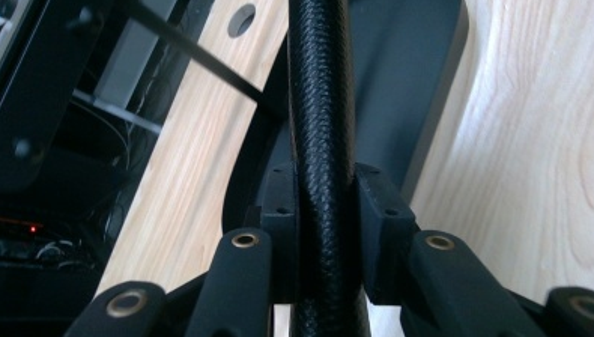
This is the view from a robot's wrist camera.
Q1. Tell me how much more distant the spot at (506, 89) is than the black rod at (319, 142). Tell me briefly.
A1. Close to 11.7 cm.

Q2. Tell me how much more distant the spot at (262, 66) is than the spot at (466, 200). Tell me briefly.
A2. Close to 16.1 cm.

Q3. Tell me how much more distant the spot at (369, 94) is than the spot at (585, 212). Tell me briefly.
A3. Close to 9.9 cm.

